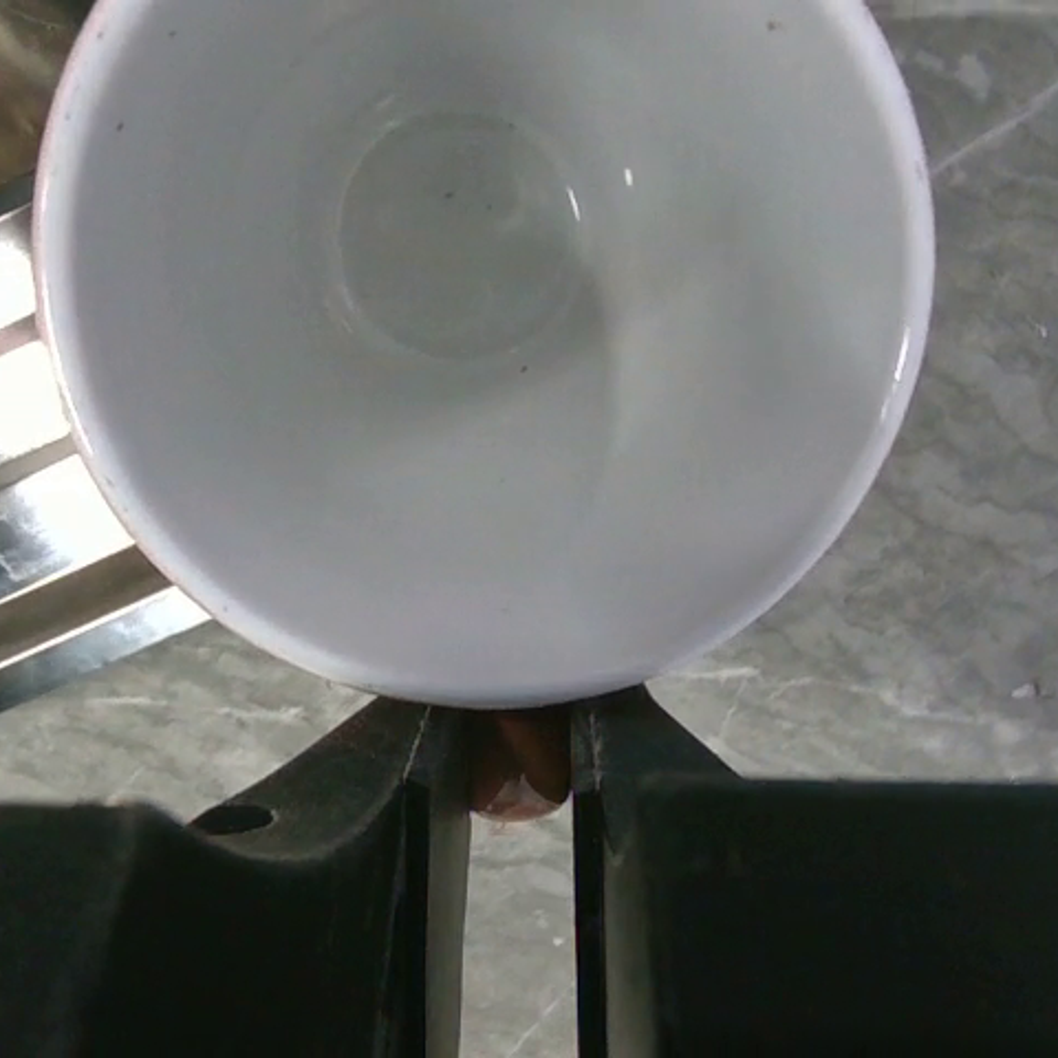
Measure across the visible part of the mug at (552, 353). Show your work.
Real span ~ 8.0 cm
Edges: (54, 353), (920, 353)
Span in the image = 920 - 54 = 866 px
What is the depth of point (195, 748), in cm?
21.9
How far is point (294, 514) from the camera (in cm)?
10.1
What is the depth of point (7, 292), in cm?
17.8
